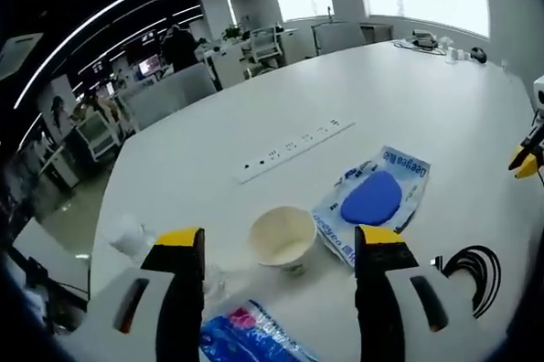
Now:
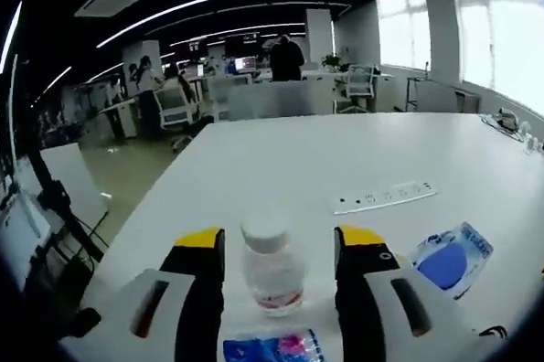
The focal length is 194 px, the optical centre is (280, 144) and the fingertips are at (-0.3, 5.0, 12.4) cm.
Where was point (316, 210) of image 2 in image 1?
[228, 186]
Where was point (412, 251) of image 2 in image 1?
[329, 194]
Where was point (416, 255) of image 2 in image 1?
[334, 196]
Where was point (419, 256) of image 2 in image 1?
[338, 196]
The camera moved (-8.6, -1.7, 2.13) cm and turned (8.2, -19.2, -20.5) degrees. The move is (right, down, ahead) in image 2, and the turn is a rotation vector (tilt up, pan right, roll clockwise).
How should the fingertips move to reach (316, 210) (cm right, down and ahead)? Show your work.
Match in image 1: (228, 186)
Lens distortion: too large to triangulate
Estimated depth ≈ 35.2 cm
Right of the camera ≈ 7.1 cm
Down from the camera ≈ 12.7 cm
Offset = (right, down, depth) − fingertips = (7.1, 12.7, 35.2) − (-0.3, 5.0, 12.4) = (7.4, 7.7, 22.8) cm
Between the fingers? no
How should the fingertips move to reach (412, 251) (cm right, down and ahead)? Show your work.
Match in image 1: (329, 194)
Lens distortion: too large to triangulate
Estimated depth ≈ 21.5 cm
Right of the camera ≈ 20.9 cm
Down from the camera ≈ 16.9 cm
Offset = (right, down, depth) − fingertips = (20.9, 16.9, 21.5) − (-0.3, 5.0, 12.4) = (21.2, 11.9, 9.1) cm
Between the fingers? no
